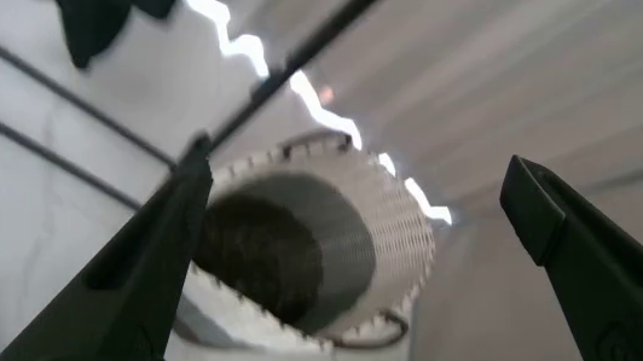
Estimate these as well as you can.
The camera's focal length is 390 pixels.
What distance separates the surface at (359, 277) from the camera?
871mm
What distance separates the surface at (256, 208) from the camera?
929mm
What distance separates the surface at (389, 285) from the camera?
775mm
